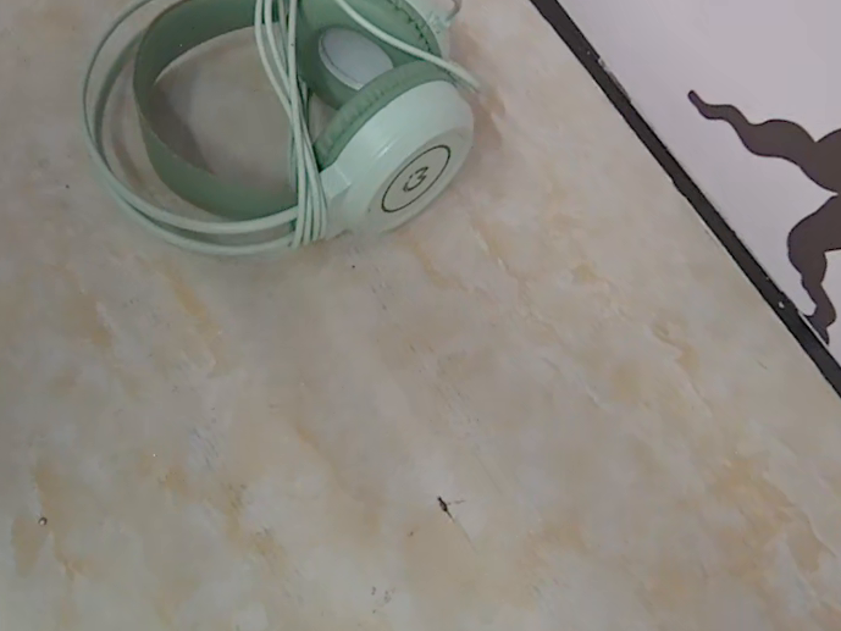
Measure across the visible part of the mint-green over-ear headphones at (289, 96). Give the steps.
True size ≈ 22.4 cm
Edge pixels: (85, 135), (455, 66)
Apparent size = √((455 - 85)² + (135 - 66)²) = 376 px
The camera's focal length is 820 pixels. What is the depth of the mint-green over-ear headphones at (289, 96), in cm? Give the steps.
Distance = focal length × true size / apparent size = 820 × 22.4 / 376 = 48.9 cm
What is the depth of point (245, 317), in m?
0.471
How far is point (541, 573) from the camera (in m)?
0.452
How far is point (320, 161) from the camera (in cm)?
45.4
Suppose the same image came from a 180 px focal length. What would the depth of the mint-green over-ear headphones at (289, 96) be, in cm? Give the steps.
Distance = focal length × true size / apparent size = 180 × 22.4 / 376 = 10.7 cm
